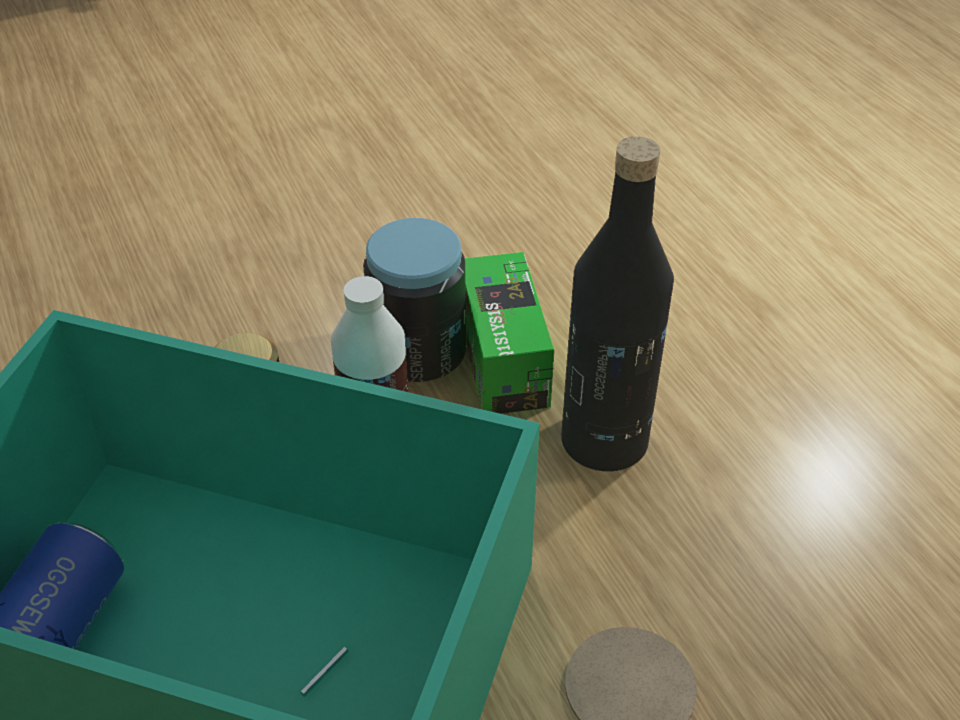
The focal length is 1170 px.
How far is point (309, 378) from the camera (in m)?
0.834
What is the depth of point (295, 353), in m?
1.093
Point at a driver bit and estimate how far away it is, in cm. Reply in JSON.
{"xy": [324, 671], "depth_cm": 85.0}
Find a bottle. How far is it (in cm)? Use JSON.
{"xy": [618, 322], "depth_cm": 87.2}
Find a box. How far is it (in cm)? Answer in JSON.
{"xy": [507, 335], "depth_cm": 100.5}
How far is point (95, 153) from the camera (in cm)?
131.9
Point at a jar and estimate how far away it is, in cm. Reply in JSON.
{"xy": [422, 291], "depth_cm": 98.8}
